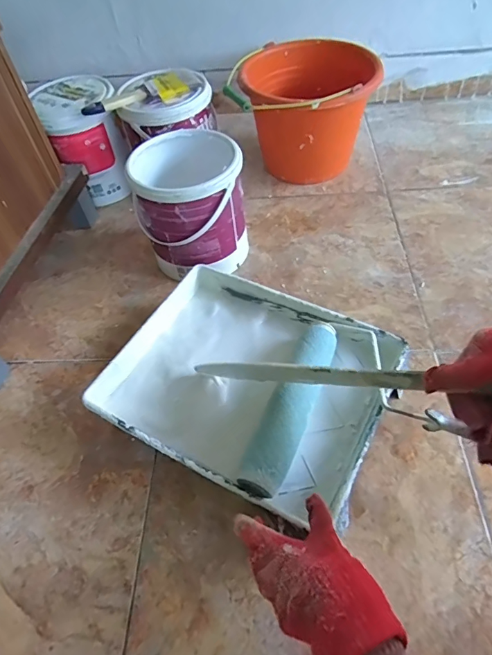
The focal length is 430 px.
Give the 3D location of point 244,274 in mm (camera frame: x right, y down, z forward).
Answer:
(-2, -96, 775)

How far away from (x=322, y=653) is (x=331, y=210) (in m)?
0.732

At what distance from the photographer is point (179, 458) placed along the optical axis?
1.638ft

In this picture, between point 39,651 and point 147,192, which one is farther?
point 147,192

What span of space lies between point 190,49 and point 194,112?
0.382 metres

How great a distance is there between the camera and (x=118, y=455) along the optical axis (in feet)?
1.908

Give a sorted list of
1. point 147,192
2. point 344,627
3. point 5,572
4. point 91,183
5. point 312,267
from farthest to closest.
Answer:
point 91,183
point 312,267
point 147,192
point 5,572
point 344,627

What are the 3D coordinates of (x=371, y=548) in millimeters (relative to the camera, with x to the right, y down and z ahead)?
(144, 253, 488)

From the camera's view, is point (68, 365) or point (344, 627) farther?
point (68, 365)

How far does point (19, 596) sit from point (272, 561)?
0.316m

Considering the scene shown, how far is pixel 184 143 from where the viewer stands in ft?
2.407

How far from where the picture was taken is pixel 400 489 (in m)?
0.525

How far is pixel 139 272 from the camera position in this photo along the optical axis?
0.803 meters

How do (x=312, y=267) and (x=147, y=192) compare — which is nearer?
(x=147, y=192)

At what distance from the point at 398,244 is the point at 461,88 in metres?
0.593

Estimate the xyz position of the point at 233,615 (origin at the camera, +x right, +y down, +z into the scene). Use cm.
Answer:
(-1.4, 31.0, 45.8)

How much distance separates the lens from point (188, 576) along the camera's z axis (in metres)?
0.487

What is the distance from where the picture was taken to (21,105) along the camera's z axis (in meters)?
0.678

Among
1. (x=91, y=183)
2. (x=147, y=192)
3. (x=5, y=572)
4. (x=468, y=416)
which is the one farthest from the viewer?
(x=91, y=183)

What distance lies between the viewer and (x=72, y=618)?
46.9cm

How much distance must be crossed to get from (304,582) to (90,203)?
31.64 inches

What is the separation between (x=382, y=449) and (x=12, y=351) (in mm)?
598

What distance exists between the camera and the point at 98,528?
525mm
